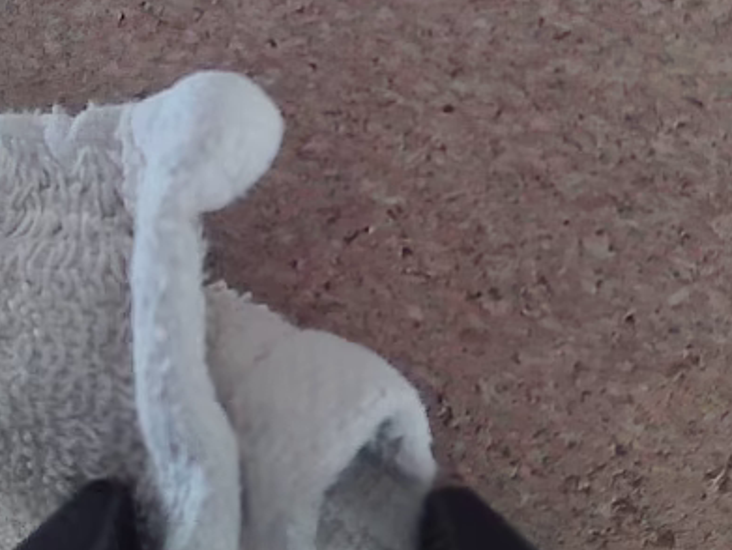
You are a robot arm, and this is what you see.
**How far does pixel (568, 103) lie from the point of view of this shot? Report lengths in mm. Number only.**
94

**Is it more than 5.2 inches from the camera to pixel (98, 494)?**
nope

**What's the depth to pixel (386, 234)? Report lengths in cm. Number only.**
10.3

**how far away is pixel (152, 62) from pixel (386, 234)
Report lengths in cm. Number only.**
3.3

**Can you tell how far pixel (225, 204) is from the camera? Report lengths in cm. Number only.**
9.8

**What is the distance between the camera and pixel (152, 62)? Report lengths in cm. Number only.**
11.0

